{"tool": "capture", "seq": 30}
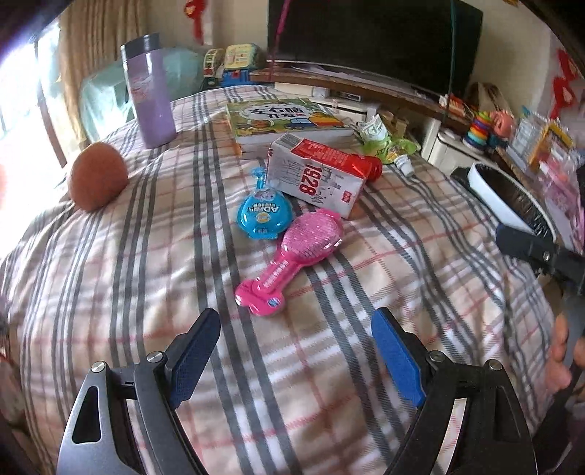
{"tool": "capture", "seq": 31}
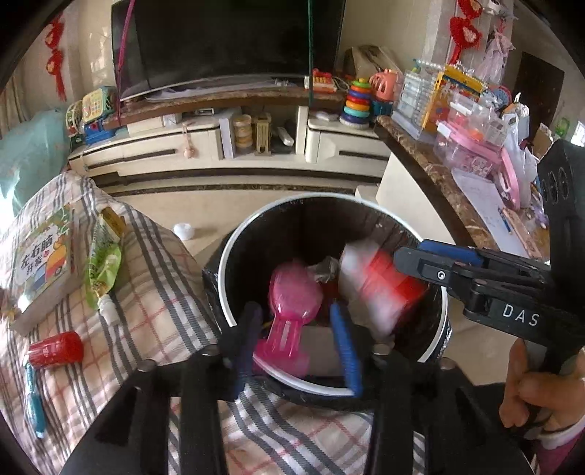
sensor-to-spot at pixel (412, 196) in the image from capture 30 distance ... 21.6 cm
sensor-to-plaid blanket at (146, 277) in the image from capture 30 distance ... 14.3 cm
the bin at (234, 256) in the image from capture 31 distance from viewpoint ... 18.3 cm
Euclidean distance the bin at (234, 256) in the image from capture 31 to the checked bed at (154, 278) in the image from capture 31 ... 8.3 cm
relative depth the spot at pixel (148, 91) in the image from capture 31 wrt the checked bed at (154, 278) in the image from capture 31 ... 60.1 cm
